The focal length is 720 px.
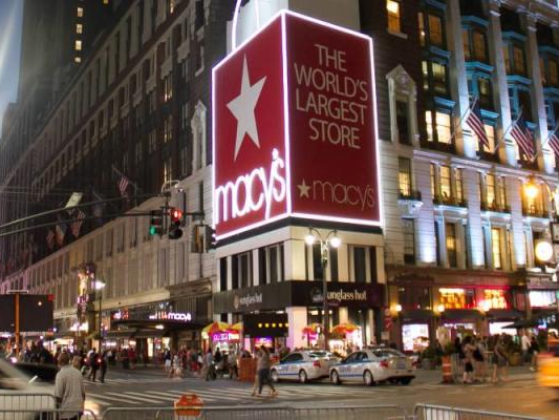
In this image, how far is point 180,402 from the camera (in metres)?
12.1

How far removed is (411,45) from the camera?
176 ft

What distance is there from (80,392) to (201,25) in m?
49.2

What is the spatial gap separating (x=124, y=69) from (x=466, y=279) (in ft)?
143

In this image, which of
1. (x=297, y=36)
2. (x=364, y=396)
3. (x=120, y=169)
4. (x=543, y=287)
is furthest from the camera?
(x=120, y=169)

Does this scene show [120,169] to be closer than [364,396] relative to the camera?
No

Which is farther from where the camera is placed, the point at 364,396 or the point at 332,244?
the point at 332,244

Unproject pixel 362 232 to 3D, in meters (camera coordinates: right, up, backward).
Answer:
(5.37, -1.46, -46.99)

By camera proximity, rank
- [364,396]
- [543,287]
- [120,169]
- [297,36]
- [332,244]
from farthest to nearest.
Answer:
[120,169], [543,287], [297,36], [332,244], [364,396]

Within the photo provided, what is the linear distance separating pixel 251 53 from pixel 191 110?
1200cm

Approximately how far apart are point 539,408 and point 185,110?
46.8m

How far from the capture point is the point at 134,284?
68.9 m

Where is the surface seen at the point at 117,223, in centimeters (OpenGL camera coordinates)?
(-1655, -134, -7356)

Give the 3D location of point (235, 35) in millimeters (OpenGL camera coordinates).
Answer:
(-3260, 12893, -53249)

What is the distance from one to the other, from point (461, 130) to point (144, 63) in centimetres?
3278

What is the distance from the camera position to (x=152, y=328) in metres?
49.0

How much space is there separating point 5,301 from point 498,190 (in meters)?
41.8

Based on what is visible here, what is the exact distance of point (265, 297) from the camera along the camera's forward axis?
44930 mm

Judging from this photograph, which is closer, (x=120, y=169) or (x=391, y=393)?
(x=391, y=393)

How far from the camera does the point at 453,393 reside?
23.8 metres

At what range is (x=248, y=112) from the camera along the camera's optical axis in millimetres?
47870

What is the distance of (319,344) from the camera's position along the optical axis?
42569 millimetres

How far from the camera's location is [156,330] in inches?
1977
